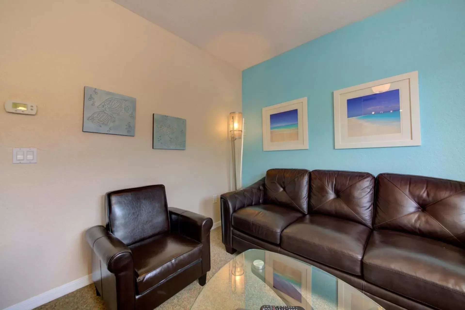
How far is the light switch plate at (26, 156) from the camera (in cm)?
128.5
